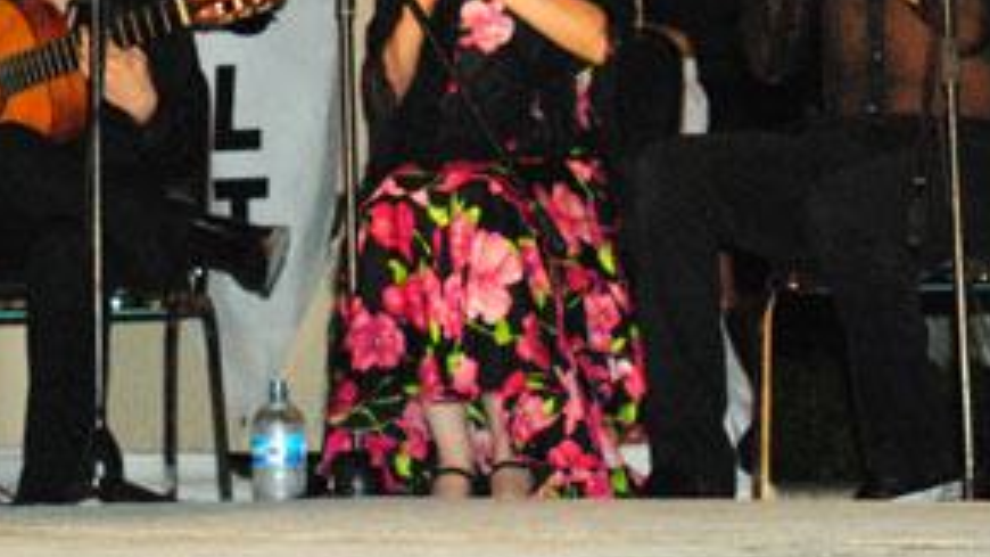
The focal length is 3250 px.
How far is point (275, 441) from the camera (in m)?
6.719
